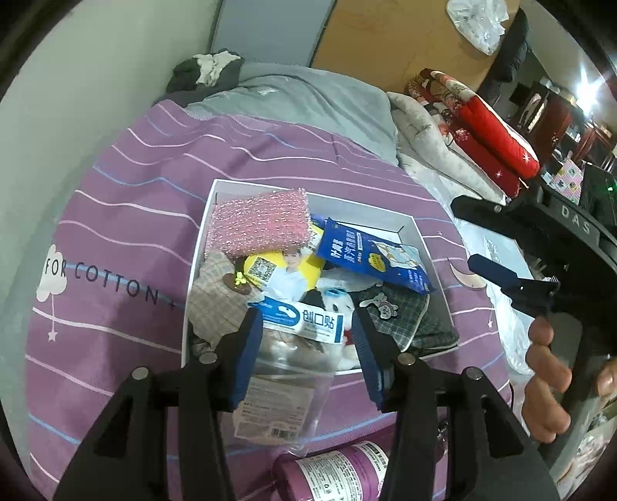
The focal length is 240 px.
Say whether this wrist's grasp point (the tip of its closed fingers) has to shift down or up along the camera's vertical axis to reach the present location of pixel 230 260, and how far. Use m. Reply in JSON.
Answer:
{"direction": "up", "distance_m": 0.029}

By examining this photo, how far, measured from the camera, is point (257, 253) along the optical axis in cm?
21.1

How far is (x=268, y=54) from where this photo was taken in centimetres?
68.8

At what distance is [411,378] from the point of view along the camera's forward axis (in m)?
0.065

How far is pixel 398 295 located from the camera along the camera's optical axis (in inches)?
8.23

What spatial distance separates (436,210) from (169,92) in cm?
75.9

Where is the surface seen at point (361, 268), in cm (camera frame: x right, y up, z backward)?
(5.1, -1.3, -21.0)

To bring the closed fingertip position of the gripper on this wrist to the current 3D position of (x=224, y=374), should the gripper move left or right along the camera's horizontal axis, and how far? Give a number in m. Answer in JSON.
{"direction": "left", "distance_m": 0.027}

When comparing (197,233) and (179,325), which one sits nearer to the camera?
(179,325)

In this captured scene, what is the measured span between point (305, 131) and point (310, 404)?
0.376 metres

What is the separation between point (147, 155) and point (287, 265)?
0.230 meters

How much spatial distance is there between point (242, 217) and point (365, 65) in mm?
929

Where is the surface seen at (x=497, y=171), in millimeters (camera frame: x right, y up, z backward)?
(659, 284, -579)

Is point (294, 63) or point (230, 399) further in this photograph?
point (294, 63)

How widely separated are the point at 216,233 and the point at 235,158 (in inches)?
4.60

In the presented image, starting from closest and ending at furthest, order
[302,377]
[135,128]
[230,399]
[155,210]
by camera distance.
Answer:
[230,399] → [302,377] → [155,210] → [135,128]

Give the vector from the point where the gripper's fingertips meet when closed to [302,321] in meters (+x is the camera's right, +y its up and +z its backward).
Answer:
(-0.002, -0.014, -0.038)

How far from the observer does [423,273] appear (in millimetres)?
231

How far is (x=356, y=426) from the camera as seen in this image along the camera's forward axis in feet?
0.511

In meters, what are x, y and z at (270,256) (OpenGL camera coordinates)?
(-0.031, -0.003, -0.215)

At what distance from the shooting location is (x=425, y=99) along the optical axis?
665 millimetres

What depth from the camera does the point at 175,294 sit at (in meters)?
0.178

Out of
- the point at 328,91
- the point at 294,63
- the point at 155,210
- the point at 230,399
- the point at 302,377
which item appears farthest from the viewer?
the point at 294,63

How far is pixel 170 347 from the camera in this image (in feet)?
0.499

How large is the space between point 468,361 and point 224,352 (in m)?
0.288

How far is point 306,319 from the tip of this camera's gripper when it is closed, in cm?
4.2

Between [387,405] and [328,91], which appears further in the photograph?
[328,91]
